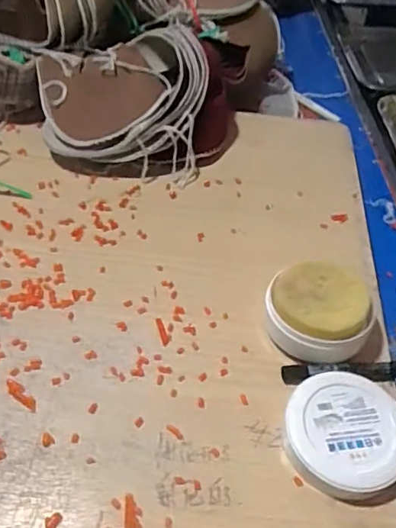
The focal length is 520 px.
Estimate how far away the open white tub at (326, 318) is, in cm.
50.7
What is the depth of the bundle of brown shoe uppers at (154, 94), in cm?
68.5
